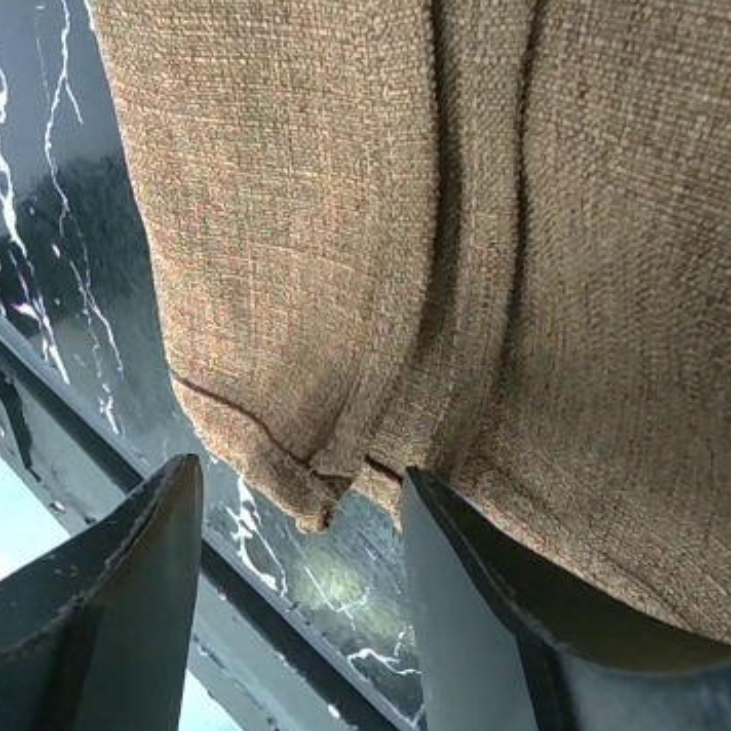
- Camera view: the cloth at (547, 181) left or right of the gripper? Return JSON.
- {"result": "right"}
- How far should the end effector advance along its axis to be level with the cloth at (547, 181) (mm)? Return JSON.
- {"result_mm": 6}
